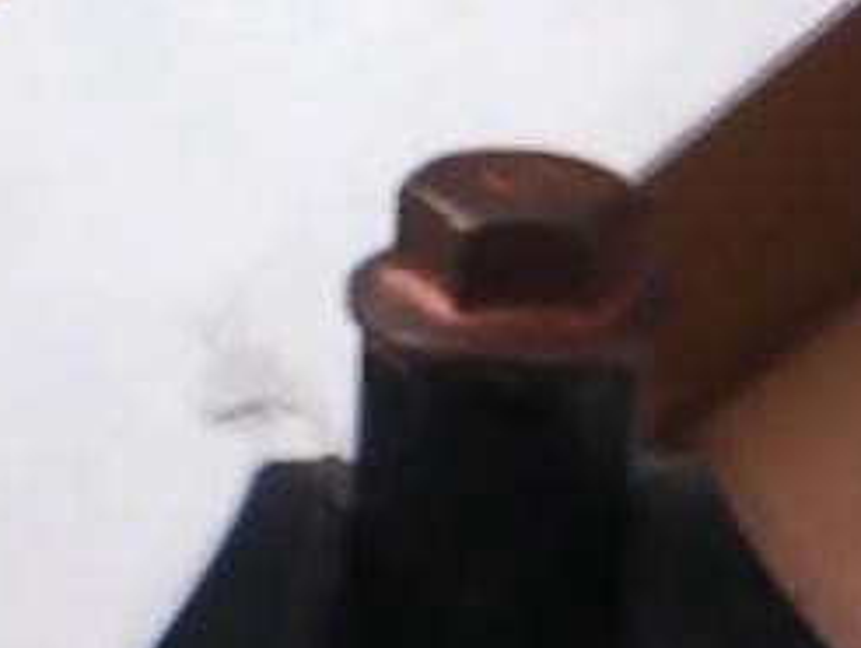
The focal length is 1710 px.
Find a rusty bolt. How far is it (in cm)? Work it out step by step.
Pixel: (516, 264)
Edges: (393, 245), (645, 266)
Span in pixels = √((645 - 393)² + (266 - 245)²) = 253 px
Physical span ≈ 1.6 cm
Distance from the camera = focal length × physical span / span in pixels = 1710 × 1.6 / 253 = 10.8 cm
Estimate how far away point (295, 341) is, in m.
0.36
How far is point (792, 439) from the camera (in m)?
0.27
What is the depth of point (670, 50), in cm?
34.7
